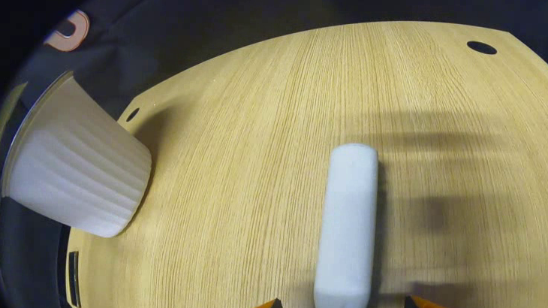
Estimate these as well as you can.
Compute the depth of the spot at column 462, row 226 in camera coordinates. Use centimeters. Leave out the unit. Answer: 12.8
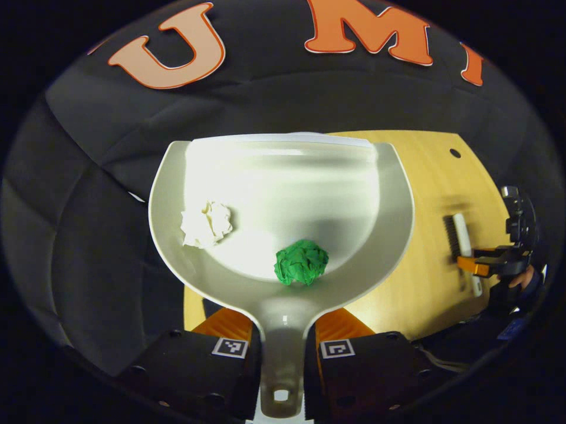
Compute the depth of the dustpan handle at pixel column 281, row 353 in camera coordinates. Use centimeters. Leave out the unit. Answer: 7.1
